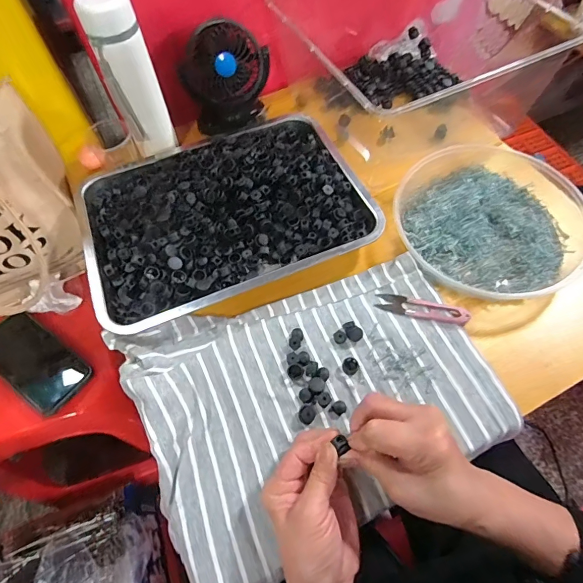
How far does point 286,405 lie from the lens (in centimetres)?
41.4

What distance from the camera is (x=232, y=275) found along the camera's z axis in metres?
0.477

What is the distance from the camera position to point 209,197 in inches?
19.09

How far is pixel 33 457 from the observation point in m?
0.780

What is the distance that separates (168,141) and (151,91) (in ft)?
0.243

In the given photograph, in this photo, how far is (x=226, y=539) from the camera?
0.360 m

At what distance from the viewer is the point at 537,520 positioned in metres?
0.301

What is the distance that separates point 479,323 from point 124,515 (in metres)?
0.639

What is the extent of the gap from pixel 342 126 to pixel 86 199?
388 mm

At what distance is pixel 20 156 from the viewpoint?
463mm

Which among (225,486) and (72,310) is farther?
(72,310)

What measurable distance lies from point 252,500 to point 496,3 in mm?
959

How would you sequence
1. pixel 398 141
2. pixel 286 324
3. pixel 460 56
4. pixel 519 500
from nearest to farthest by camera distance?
pixel 519 500 < pixel 286 324 < pixel 398 141 < pixel 460 56

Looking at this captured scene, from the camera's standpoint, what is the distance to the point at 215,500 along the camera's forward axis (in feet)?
1.231

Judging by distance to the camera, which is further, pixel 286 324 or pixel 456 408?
pixel 286 324

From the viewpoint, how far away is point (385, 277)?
0.477 metres

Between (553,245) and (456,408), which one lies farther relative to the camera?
(553,245)

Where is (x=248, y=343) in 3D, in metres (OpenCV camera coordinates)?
(-0.048, 0.058, 0.449)

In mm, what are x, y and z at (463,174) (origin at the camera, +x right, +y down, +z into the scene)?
(233, -158, 541)

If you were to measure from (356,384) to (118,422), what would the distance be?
1.125ft

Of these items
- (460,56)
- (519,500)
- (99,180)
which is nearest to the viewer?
(519,500)

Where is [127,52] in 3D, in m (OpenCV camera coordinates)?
(-0.194, -0.282, 0.472)

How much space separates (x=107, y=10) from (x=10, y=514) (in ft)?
3.239
